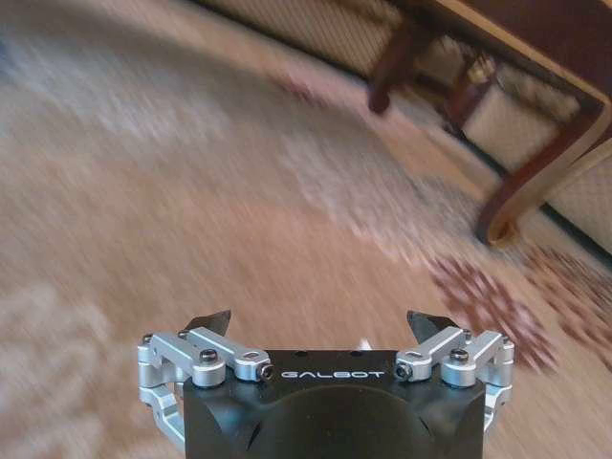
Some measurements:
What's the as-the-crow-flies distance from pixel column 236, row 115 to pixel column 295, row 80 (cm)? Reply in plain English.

It comes to 48.9cm.

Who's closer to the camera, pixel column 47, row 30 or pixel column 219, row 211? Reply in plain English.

Pixel column 219, row 211, it seems.

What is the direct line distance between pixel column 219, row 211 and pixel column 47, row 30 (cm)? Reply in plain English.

Around 48.7cm, point to point.

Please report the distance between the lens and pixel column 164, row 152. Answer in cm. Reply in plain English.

I'd say 48.9cm.

